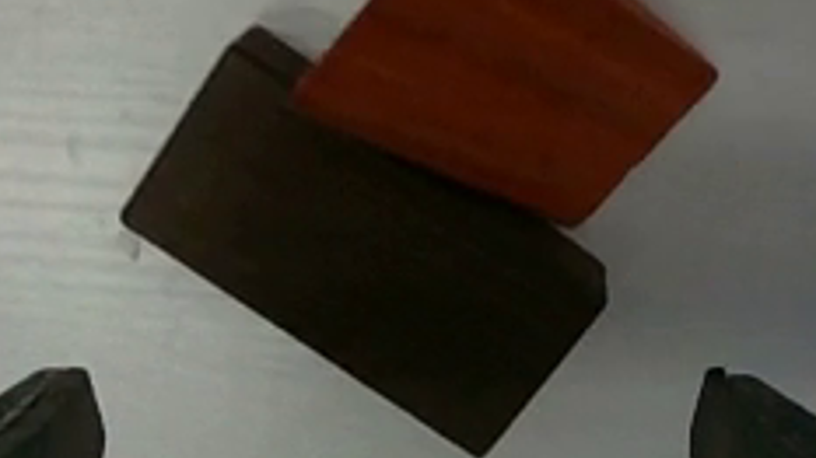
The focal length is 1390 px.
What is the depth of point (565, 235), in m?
0.187
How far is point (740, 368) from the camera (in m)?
0.194
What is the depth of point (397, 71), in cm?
15.1
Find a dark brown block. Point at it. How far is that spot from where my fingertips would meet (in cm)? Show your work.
Where the fingertips would meet: pixel (387, 404), depth ~ 14.9 cm
Dark brown block: pixel (443, 295), depth ~ 18.0 cm
Forward = object depth - fingertip depth = 18.0 - 14.9 = 3.1 cm
Right of the fingertips ~ 0.7 cm
Down from the fingertips ~ -1.0 cm
Distance = sqrt(forward**2 + right**2 + down**2) = sqrt(3.1**2 + 0.7**2 + (-1.0)**2) = 3.3 cm
